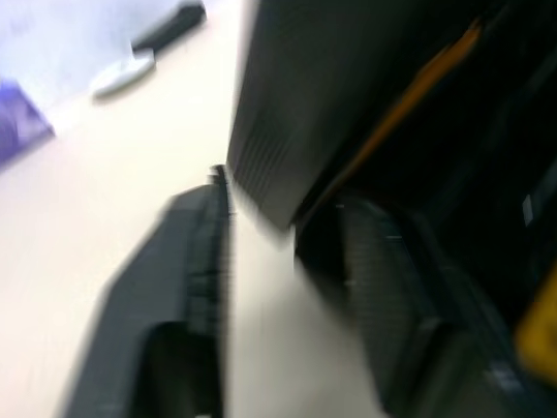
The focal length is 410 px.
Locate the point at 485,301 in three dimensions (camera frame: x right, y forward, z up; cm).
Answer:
(3.2, 6.3, -1.5)

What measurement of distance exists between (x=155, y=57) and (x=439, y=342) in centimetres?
59.5

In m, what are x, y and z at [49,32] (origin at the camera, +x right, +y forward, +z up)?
(-0.296, 0.518, 0.228)

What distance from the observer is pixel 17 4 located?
49.4cm

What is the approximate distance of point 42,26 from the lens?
51.3 cm

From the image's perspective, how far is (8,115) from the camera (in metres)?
0.450

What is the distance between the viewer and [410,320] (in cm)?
6.2

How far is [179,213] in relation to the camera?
0.072 m

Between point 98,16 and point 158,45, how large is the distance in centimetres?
8.5

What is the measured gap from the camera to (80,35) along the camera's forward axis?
1.768 feet

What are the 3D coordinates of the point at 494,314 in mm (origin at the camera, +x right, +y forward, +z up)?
(33, 61, -16)

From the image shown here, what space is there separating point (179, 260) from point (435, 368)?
0.143ft

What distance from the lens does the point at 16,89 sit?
447 mm

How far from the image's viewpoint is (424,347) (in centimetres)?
6.1

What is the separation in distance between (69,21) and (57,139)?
6.39 inches

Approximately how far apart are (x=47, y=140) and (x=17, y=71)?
0.325 feet

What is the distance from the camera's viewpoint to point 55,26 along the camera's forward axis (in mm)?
521

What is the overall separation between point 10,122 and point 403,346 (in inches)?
20.49
